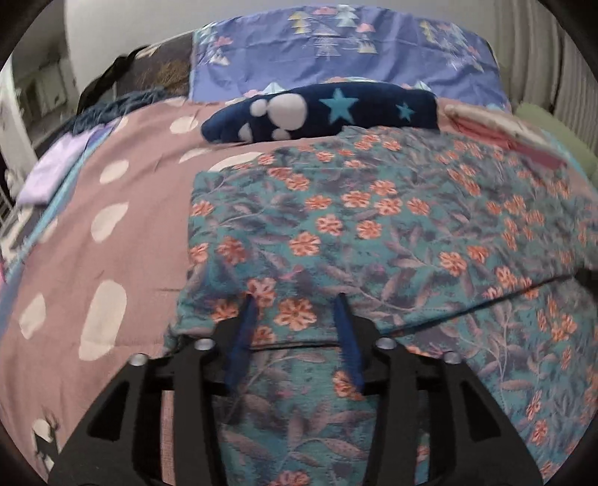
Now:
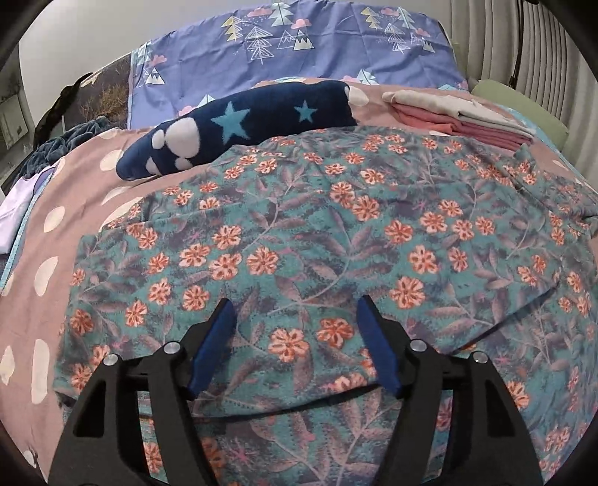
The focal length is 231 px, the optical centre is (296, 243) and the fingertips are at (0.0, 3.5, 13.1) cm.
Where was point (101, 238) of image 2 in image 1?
[230, 176]
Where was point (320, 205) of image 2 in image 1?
[447, 179]
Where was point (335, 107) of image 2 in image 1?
[428, 112]
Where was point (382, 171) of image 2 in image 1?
[472, 167]
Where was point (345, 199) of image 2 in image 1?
[460, 179]
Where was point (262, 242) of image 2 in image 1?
[414, 194]
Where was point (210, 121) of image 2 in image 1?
[318, 101]
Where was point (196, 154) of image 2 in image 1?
[298, 128]
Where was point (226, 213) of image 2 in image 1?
[377, 171]
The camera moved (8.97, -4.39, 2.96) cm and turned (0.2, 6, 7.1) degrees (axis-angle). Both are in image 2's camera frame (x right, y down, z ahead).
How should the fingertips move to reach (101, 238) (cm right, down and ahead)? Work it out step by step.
Same point in image 1: (230, 176)
Lens distortion: too large to triangulate
Depth by eye ≈ 15.0 cm
Right of the camera ≈ -17.3 cm
Down from the camera ≈ -0.5 cm
From the fingertips = (right, down, depth) - fingertips = (-17.3, -0.5, 15.0) - (0.0, 3.5, 13.1) = (-17.3, -4.0, 1.9) cm
Between the fingers? no
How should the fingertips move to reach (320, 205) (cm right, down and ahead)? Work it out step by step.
Same point in image 1: (447, 179)
Lens distortion: too large to triangulate
Depth by eye ≈ 15.2 cm
Right of the camera = (x - centre x) · depth / focal length = (320 - 296) · 15.2 / 231 = 1.6 cm
Down from the camera = (y - centre y) · depth / focal length = (205 - 243) · 15.2 / 231 = -2.5 cm
From the fingertips = (right, down, depth) - fingertips = (1.6, -2.5, 15.2) - (0.0, 3.5, 13.1) = (1.6, -6.0, 2.1) cm
Between the fingers? no
